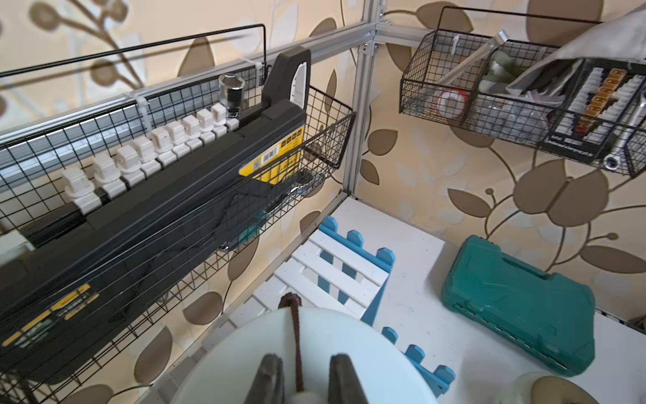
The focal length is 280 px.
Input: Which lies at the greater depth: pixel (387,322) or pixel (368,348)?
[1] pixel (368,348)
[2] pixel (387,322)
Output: 2
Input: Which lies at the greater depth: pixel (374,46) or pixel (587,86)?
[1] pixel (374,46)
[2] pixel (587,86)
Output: 1
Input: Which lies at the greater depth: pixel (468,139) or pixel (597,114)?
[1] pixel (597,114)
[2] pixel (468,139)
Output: 2
